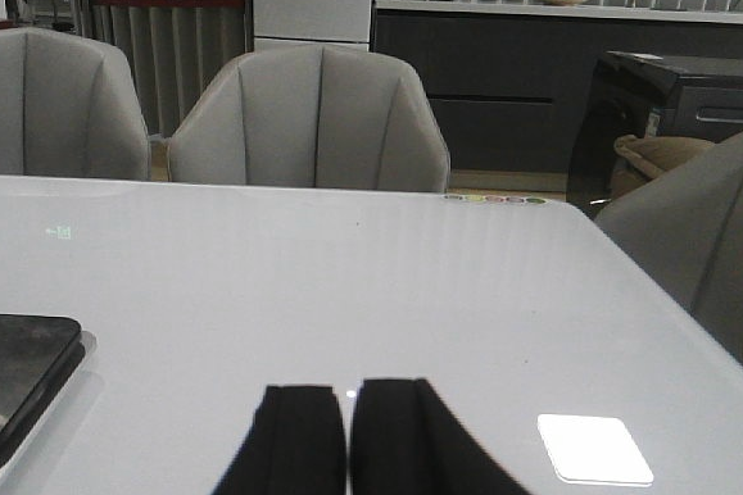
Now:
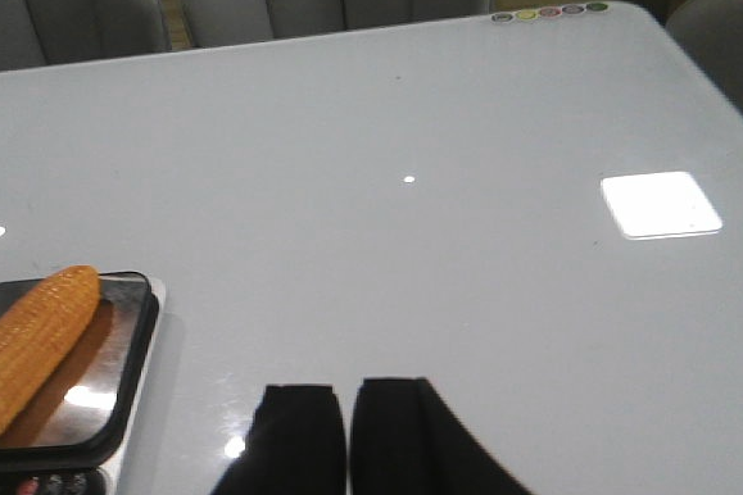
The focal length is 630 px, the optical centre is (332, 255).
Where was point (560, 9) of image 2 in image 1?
[504, 198]
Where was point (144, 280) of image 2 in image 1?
[76, 324]
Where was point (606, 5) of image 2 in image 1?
[543, 201]
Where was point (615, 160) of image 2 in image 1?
[548, 305]
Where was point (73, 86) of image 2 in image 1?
[49, 192]
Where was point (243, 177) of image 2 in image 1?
[196, 274]
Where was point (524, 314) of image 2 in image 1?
[456, 410]
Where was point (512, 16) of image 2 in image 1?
[462, 197]
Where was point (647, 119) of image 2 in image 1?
[578, 281]
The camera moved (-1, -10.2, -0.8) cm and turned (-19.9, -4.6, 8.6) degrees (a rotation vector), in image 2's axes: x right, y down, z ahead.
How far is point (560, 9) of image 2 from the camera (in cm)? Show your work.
Same point in image 1: (504, 198)
Lens distortion: small
Without the rotation = (504, 198) rotated by (19.9, 4.6, -8.6) degrees = (552, -78)
Parallax in y = -78 - 9 = -87 px
Pixels from centre = -78 - 255 = -333 px
Depth = (focal length · move down - pixels from centre · move ahead) / parallax = (630 · (-10.2) - (-333) · (-0.8)) / (-87) = (-6426 - 266.4) / (-87) = -6692.4 / (-87) = 76.9 cm
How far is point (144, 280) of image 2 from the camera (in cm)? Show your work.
Same point in image 1: (76, 324)
Lens distortion: small
Without the rotation = (76, 324) rotated by (19.9, 4.6, -8.6) degrees = (127, 138)
Parallax in y = 138 - 280 = -142 px
Pixels from centre = 138 - 255 = -117 px
Depth = (focal length · move down - pixels from centre · move ahead) / parallax = (630 · (-10.2) - (-117) · (-0.8)) / (-142) = (-6426 - 93.6) / (-142) = -6519.6 / (-142) = 45.9 cm
